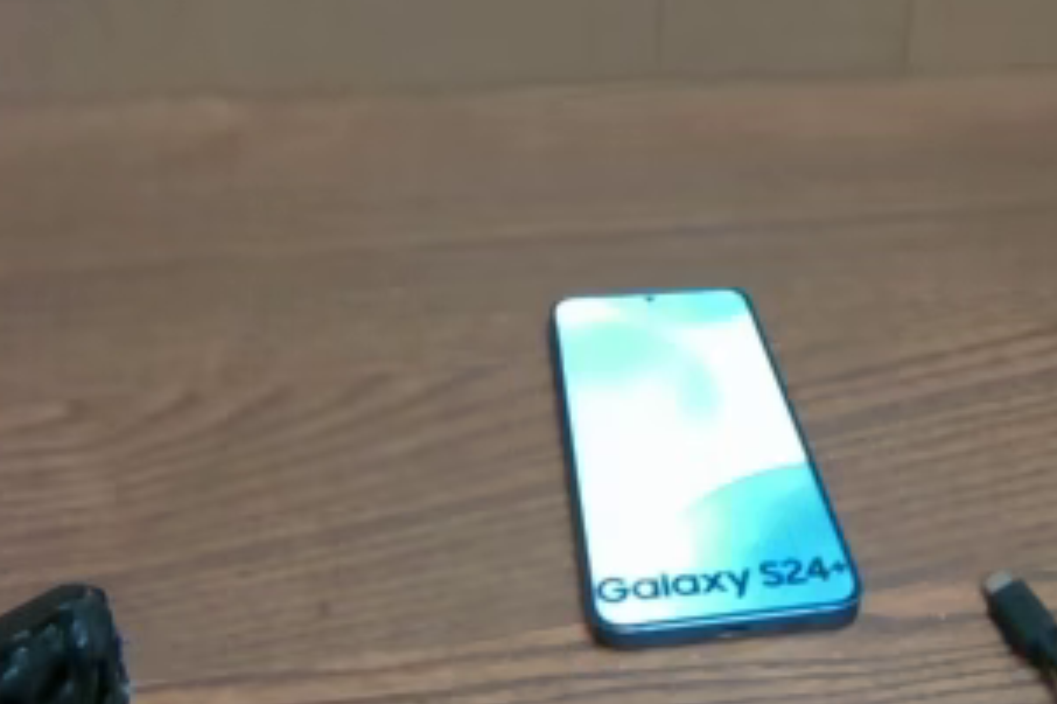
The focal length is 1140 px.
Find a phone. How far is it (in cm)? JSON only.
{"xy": [719, 558], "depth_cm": 31.6}
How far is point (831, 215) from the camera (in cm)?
50.4
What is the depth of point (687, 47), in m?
0.63
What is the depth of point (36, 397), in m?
0.37
